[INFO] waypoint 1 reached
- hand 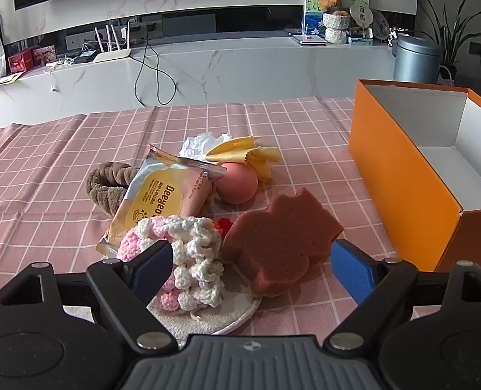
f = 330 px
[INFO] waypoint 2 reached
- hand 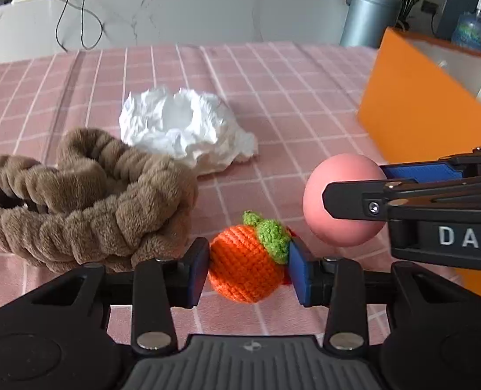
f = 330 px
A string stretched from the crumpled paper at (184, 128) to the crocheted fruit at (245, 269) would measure 18 centimeters.
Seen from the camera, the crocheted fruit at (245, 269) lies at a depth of 13 centimeters.
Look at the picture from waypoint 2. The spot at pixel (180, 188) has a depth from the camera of 17 centimeters.
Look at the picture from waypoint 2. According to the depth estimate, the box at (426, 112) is 24 centimeters from the camera.
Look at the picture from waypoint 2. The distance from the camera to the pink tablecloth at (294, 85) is 40 centimeters.
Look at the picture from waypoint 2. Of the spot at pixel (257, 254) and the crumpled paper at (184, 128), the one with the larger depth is the crumpled paper at (184, 128).
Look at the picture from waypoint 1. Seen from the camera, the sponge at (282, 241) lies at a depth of 29 centimeters.
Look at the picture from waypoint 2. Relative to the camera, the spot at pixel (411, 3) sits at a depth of 151 centimeters.
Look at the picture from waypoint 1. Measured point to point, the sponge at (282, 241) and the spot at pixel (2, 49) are 228 centimeters apart.
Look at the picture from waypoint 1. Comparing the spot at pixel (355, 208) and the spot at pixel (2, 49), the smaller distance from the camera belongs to the spot at pixel (355, 208).
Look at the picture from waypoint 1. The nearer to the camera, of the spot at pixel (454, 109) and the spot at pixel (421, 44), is the spot at pixel (454, 109).
